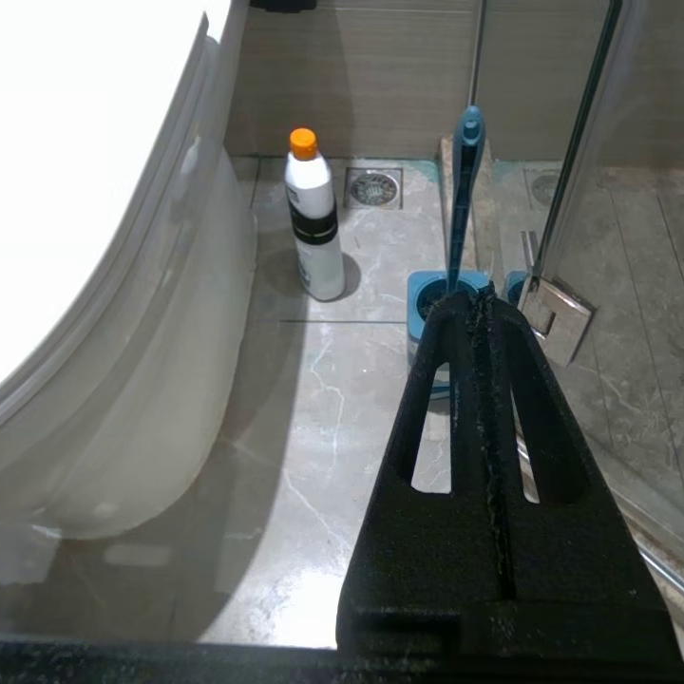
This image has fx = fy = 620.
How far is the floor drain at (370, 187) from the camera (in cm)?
110.6
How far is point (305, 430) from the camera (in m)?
0.835
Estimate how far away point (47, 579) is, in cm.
72.2
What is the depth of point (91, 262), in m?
0.420
